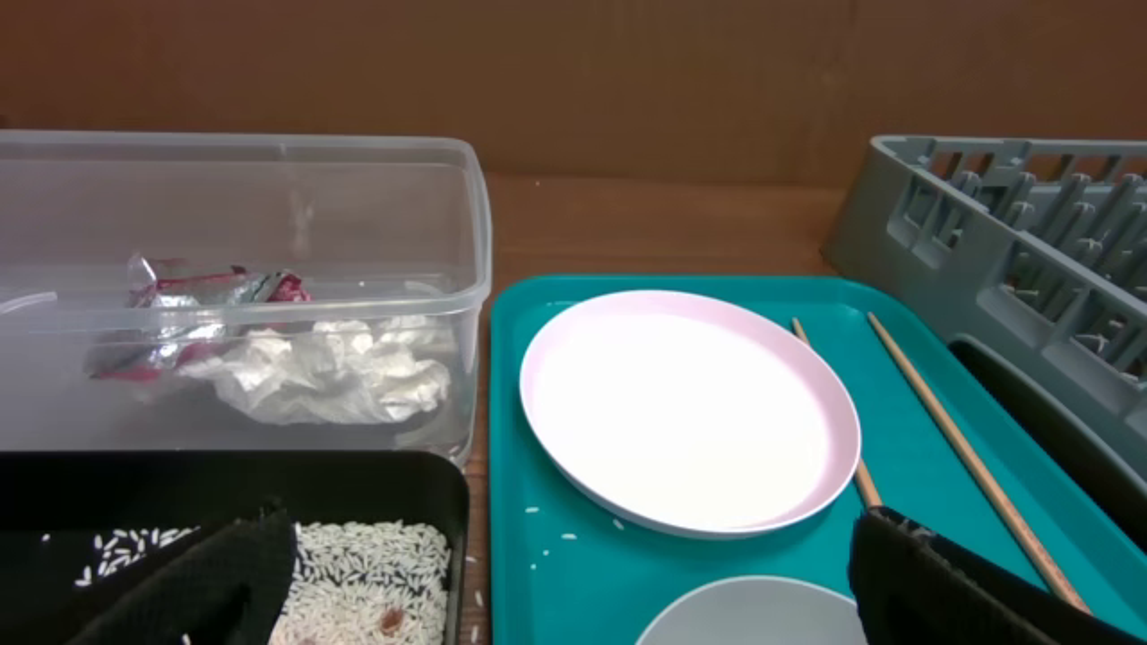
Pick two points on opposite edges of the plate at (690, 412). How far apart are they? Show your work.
Real size ≈ 18.2 cm
Edge pixels: (520, 373), (857, 457)
Size in the image = √((857 − 520)² + (457 − 373)²) = 347 px
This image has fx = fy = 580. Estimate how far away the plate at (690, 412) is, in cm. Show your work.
Depth = focal length × real size / size in the image = 580 × 18.2 / 347 = 30.4 cm
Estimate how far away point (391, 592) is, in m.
0.235
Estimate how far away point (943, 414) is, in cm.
34.5
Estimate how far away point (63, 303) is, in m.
0.363
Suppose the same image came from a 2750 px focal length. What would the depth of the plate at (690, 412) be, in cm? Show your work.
Depth = focal length × real size / size in the image = 2750 × 18.2 / 347 = 144.2 cm
